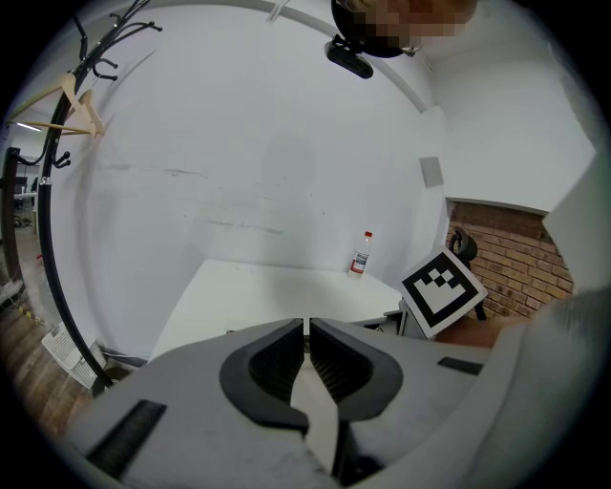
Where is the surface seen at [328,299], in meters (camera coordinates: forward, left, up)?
(0.434, -0.073, -0.181)

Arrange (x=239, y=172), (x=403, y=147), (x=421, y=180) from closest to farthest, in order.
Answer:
1. (x=239, y=172)
2. (x=403, y=147)
3. (x=421, y=180)

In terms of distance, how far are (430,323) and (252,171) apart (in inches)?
22.85

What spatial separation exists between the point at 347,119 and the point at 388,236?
2.243 ft

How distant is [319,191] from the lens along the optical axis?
58.4 centimetres

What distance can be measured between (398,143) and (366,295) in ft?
3.022

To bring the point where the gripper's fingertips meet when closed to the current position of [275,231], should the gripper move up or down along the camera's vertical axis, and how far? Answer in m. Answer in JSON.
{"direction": "up", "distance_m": 0.095}

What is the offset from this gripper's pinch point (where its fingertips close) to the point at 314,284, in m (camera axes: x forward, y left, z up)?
(0.402, -0.024, -0.099)

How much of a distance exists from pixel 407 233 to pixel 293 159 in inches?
35.18

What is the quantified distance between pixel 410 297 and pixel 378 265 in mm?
810

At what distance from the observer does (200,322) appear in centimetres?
21.4

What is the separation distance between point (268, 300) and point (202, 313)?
0.162 metres

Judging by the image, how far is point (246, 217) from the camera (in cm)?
49.8

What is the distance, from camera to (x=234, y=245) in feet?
1.643

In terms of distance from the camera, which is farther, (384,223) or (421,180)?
(421,180)

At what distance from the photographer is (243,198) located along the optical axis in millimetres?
480

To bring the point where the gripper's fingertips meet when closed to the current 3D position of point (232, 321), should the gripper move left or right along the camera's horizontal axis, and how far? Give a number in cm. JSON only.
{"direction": "left", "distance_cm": 15.4}

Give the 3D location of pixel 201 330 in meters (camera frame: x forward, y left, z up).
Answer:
(0.198, 0.183, -0.157)

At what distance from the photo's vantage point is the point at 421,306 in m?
0.102

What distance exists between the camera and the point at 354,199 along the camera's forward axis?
66.1 centimetres

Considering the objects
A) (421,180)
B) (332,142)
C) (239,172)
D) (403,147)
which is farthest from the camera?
(421,180)

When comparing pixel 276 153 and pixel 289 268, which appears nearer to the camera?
pixel 276 153

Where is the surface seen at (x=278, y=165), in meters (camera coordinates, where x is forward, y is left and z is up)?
(0.499, 0.104, 0.289)

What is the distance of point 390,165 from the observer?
71.4 cm

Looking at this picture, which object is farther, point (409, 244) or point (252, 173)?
point (409, 244)

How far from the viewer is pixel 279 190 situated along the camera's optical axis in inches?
20.57

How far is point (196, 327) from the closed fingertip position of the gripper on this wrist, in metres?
0.245
